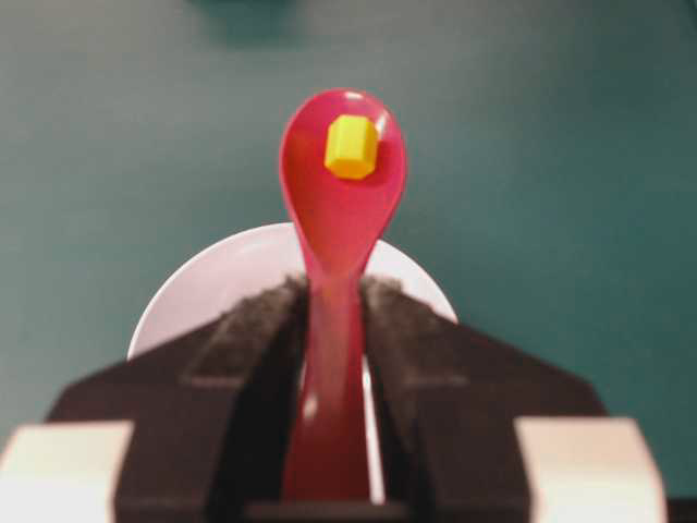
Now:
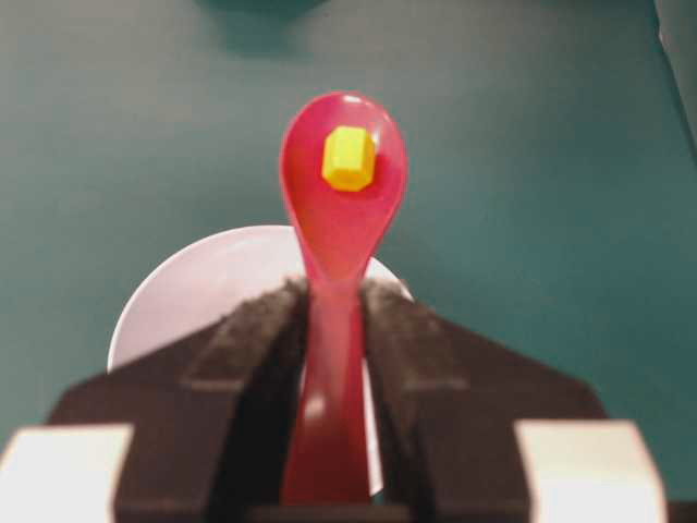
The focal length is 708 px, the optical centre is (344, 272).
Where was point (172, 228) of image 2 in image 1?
[184, 235]
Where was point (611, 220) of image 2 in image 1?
[640, 173]
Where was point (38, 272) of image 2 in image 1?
[55, 296]
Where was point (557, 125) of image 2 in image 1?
[572, 80]
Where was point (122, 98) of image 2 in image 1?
[122, 109]
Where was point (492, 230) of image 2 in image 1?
[515, 198]
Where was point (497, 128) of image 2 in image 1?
[509, 91]
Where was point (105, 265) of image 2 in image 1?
[120, 281]
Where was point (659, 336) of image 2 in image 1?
out of view
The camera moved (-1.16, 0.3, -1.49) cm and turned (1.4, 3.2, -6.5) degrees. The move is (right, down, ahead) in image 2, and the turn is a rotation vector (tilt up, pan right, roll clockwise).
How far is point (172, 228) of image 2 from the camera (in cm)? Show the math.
Match in image 1: (184, 235)
Lens distortion: small
Without the rotation = (184, 235) rotated by (-1.4, -3.2, 6.5) degrees = (147, 232)
Parallax in x = 147 − 172 = -25 px
Pixels from centre = 147 − 344 = -197 px
Depth = (focal length × move right − pixels from centre × move ahead) / parallax = (708 × (-1.16) − (-197) × (-1.49)) / (-25) = (-821.28 − 293.53) / (-25) = -1114.81 / (-25) = 44.6 cm
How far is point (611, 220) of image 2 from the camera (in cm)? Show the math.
Match in image 1: (640, 173)
Lens distortion: small
Without the rotation = (640, 173) rotated by (-1.4, -3.2, 6.5) degrees = (602, 224)
Parallax in x = 602 − 611 = -9 px, too small to triangulate
Estimated depth ≈ 49.6 cm
